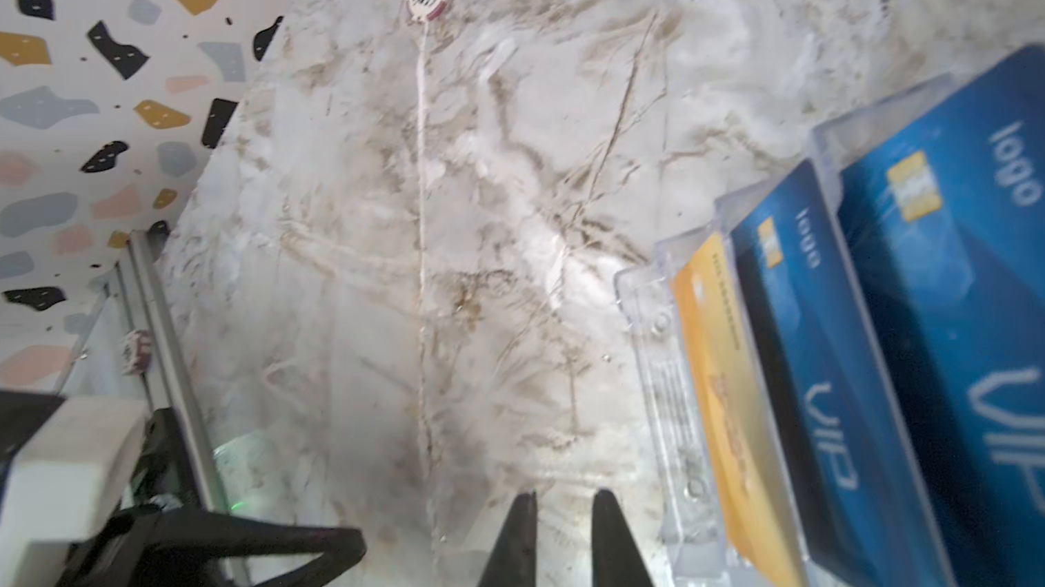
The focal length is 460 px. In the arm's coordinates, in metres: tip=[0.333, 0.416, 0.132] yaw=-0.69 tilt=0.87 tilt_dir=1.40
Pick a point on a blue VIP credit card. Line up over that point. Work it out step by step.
Blue VIP credit card: pixel (870, 530)
Spot straight below the gripper: (698, 450)
Offset right in the picture ≈ 0.054 m
Offset up in the picture ≈ -0.003 m
Picture right, in the arm's axes = (cos(yaw), sin(yaw)) = (cos(-0.69), sin(-0.69)) = (0.771, -0.637)
Picture up, in the arm's axes = (-sin(yaw), cos(yaw)) = (0.637, 0.771)
Move = offset right × picture right + offset up × picture up = 0.054 × (0.771, -0.637) + (-0.003) × (0.637, 0.771) = (0.040, -0.037) m
Goal = tip + move = (0.333, 0.416) + (0.040, -0.037) = (0.373, 0.379) m
Distance to move = √(0.040² + (-0.037)²) = 0.054 m
Lined up already (within 0.02 m)? 0.054 ≥ 0.02, so no
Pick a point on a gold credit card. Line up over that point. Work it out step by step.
Gold credit card: pixel (746, 455)
Spot straight below the gripper: (698, 450)
Offset right in the picture ≈ 0.028 m
Offset up in the picture ≈ 0.007 m
Picture right, in the arm's axes = (cos(yaw), sin(yaw)) = (cos(-0.69), sin(-0.69)) = (0.771, -0.637)
Picture up, in the arm's axes = (-sin(yaw), cos(yaw)) = (0.637, 0.771)
Move = offset right × picture right + offset up × picture up = 0.028 × (0.771, -0.637) + 0.007 × (0.637, 0.771) = (0.026, -0.012) m
Goal = tip + move = (0.333, 0.416) + (0.026, -0.012) = (0.359, 0.404) m
Distance to move = √(0.026² + (-0.012)²) = 0.029 m
Lined up already (within 0.02 m)? 0.029 ≥ 0.02, so no
